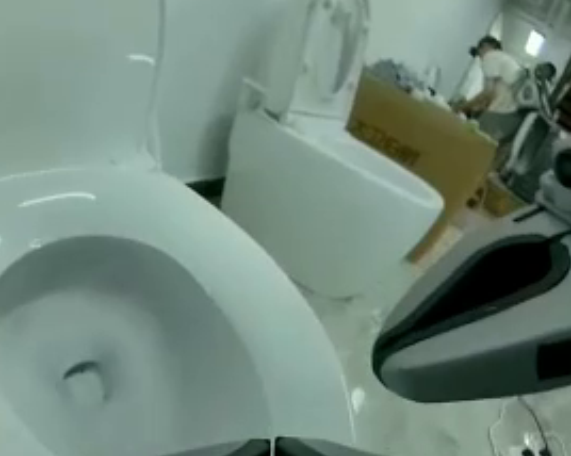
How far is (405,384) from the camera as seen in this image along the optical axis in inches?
3.99

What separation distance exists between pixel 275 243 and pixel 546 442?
1.116m

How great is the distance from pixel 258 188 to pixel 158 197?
619 millimetres

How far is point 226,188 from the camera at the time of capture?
107.8 centimetres

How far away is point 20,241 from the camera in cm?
30.5

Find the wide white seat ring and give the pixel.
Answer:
[216, 316]

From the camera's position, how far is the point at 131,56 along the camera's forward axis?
1.278 ft

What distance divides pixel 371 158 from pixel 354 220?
1.046 ft

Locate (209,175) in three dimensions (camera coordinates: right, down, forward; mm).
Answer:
(-289, -204, 1227)

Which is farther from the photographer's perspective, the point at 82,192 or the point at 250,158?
the point at 250,158

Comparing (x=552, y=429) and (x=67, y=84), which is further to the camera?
(x=552, y=429)

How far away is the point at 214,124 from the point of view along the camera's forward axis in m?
1.097

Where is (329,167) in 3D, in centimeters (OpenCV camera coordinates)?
(11.4, -16.0, 84.3)

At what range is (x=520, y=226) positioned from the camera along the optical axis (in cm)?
14.0

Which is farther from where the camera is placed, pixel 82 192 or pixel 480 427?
pixel 480 427

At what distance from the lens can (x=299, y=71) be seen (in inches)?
32.78

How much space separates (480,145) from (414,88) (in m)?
0.423

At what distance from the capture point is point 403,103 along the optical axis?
4.376ft
